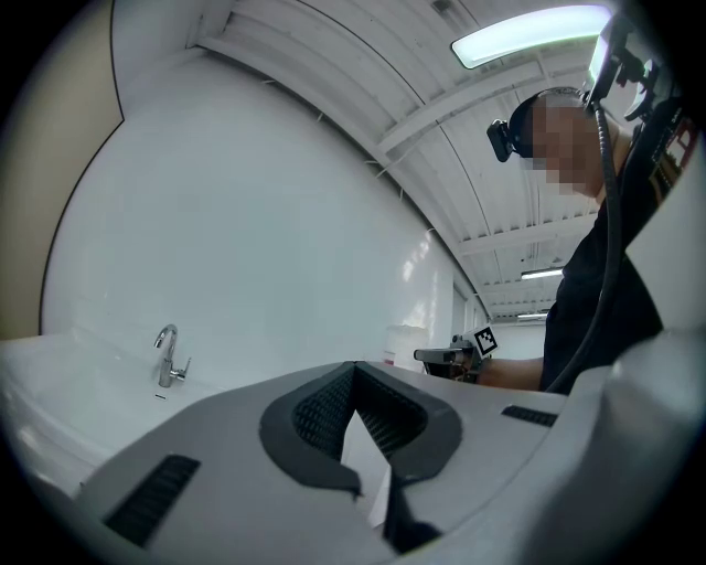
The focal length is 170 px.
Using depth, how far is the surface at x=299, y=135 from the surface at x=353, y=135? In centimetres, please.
roughly 47.0 cm

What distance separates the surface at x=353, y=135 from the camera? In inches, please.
roughly 45.0 in

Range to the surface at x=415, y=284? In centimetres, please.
roughly 165.7 cm

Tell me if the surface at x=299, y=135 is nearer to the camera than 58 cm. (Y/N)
N

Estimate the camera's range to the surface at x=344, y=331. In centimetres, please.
roughly 102.8 cm

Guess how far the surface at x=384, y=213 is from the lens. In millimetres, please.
roughly 1471 mm

